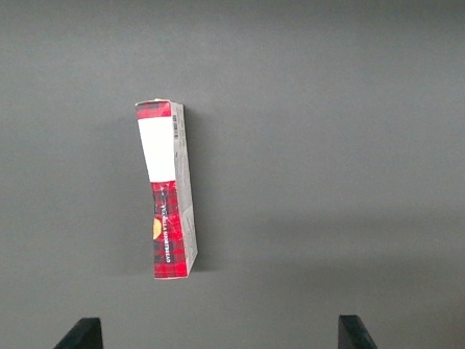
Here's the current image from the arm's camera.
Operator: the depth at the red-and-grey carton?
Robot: 0.480 meters
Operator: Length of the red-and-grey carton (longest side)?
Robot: 0.215 meters
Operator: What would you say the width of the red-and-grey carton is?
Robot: 0.048 meters
